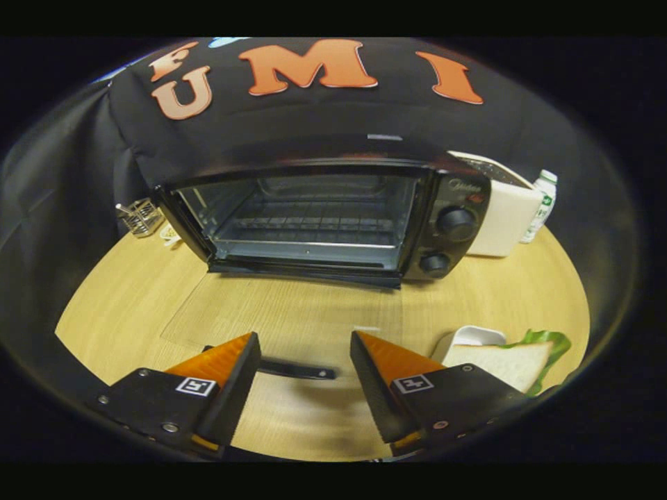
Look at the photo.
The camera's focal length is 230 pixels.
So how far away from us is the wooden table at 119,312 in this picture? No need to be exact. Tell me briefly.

Approximately 31cm.

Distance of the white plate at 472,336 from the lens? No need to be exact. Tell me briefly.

Approximately 23cm.

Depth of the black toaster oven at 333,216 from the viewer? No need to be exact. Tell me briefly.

40cm from the camera.

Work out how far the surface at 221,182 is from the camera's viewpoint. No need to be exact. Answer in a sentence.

I'd say 22cm.

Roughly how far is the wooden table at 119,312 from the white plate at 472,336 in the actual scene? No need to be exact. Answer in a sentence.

I get 64cm.

